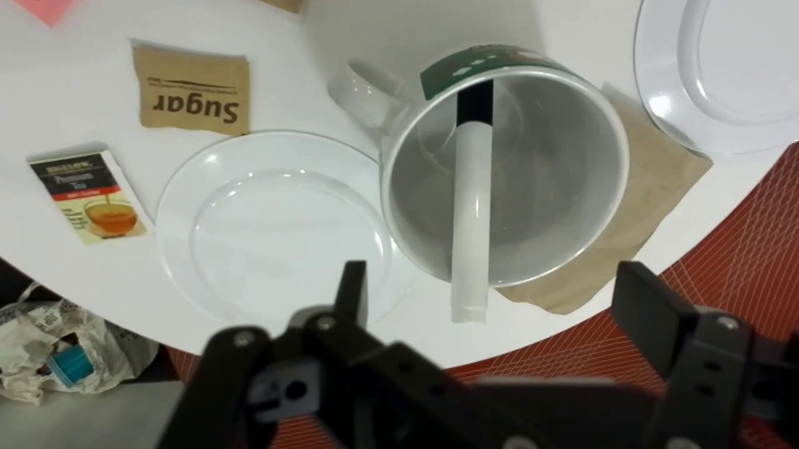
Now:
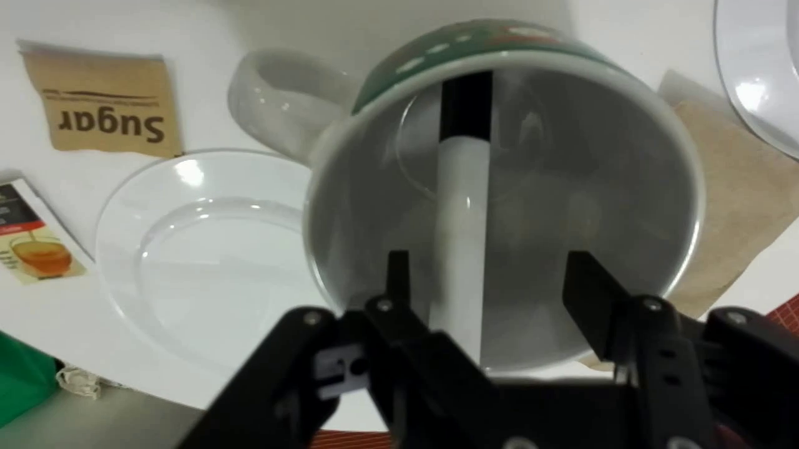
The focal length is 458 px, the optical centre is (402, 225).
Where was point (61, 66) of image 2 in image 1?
[164, 60]
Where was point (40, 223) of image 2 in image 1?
[116, 188]
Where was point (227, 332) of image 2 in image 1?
[261, 285]
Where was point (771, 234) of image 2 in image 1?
[672, 202]
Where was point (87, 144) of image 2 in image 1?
[172, 123]
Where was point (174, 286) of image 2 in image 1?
[222, 244]
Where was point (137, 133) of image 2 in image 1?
[216, 115]
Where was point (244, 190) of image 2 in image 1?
[294, 163]
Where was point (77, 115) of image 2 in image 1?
[170, 98]
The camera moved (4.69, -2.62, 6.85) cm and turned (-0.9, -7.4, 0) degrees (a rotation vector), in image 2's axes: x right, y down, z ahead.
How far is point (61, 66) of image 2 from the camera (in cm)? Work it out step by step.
In image 1: (164, 60)
Lens distortion: small
Without the rotation = (164, 60) rotated by (0.9, 7.4, 0) degrees = (234, 61)
Disparity in x = 234 - 61 = 173 px
Pixels from centre = 234 - 402 = -168 px
Depth = (focal length * move right - pixels from centre * move ahead) / disparity = (458 * 4.69 - (-168) * 6.85) / 173 = (2148.02 - (-1150.8)) / 173 = 3298.82 / 173 = 19.1 cm
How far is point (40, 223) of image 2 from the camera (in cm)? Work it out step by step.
In image 1: (116, 188)
Lens distortion: small
Without the rotation = (116, 188) rotated by (0.9, 7.4, 0) degrees = (192, 183)
Disparity in x = 192 - 40 = 152 px
Pixels from centre = 192 - 402 = -210 px
Depth = (focal length * move right - pixels from centre * move ahead) / disparity = (458 * 4.69 - (-210) * 6.85) / 152 = (2148.02 - (-1438.5)) / 152 = 3586.52 / 152 = 23.6 cm
